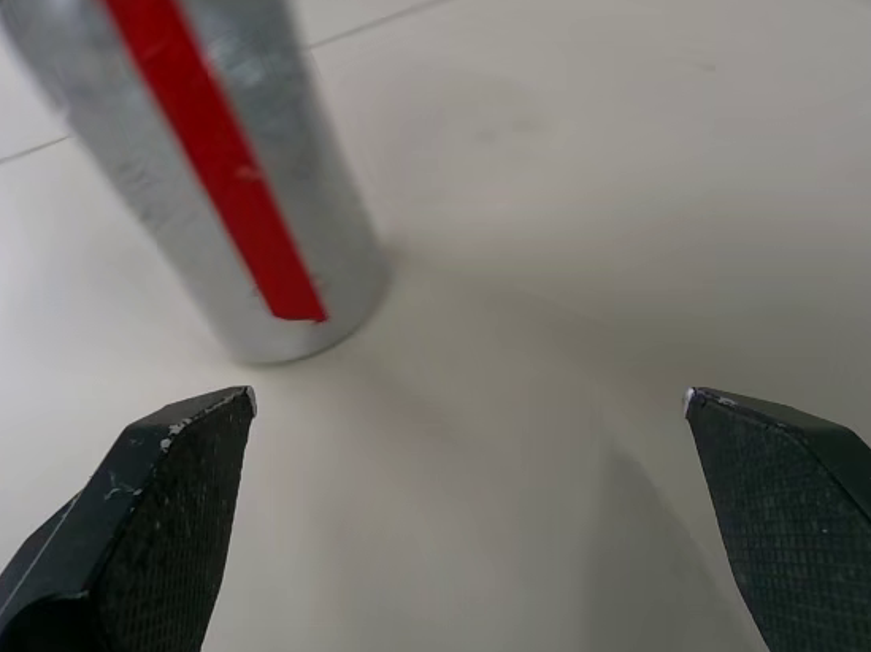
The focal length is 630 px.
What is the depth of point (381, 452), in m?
0.122
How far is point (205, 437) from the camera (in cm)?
8.1
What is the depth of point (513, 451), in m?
0.116
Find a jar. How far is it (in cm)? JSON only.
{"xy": [203, 153], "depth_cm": 11.0}
